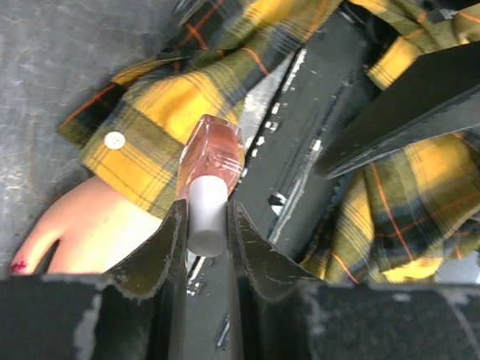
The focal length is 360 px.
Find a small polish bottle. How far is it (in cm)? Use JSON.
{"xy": [212, 160], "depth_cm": 14.8}
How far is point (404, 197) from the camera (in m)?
0.355
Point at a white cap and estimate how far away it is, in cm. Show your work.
Pixel: (207, 242)
Endpoints: (207, 256), (208, 175)
Size in the image = sqrt((208 - 207)^2 + (256 - 175)^2) = 81 px
True size ≈ 3.2 cm
Distance = focal length * true size / size in the image = 360 * 3.2 / 81 = 14.2 cm
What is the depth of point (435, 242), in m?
0.344
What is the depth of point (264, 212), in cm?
35.8
